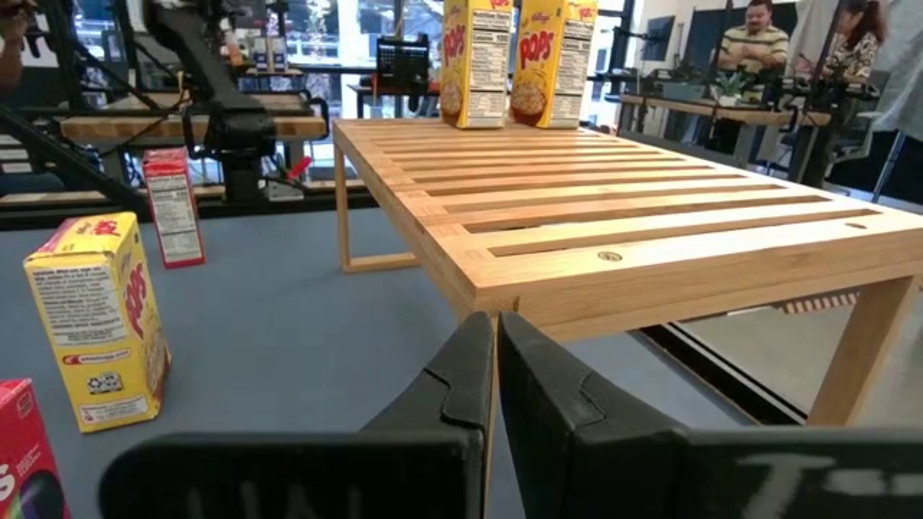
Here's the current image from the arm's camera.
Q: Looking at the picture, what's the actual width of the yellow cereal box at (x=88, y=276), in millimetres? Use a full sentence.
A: The width across the yellow cereal box at (x=88, y=276) works out to 74 millimetres.
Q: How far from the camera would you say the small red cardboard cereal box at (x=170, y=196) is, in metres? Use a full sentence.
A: The small red cardboard cereal box at (x=170, y=196) has a depth from the camera of 0.508 metres.
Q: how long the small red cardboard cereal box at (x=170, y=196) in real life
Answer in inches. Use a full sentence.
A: Along its longest axis, the small red cardboard cereal box at (x=170, y=196) measures 5.2 inches.
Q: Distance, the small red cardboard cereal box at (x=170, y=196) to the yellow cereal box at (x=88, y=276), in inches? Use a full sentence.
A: The actual distance between the small red cardboard cereal box at (x=170, y=196) and the yellow cereal box at (x=88, y=276) is close to 11.0 inches.
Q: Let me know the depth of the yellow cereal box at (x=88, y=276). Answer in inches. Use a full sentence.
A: In camera coordinates, the yellow cereal box at (x=88, y=276) has a depth of 10.3 inches.
